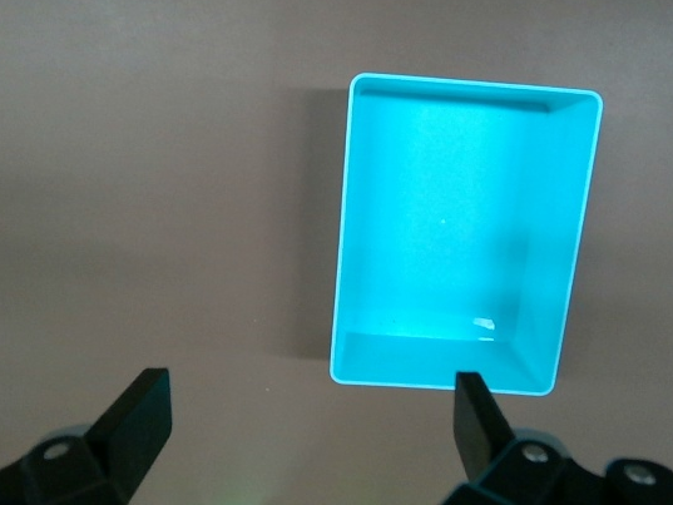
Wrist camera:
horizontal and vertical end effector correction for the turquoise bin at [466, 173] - 6.0 inches right and 2.0 inches up.
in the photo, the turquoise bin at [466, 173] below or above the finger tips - Above.
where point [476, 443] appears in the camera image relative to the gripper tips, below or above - Below.
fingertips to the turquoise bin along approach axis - 16.3 inches.
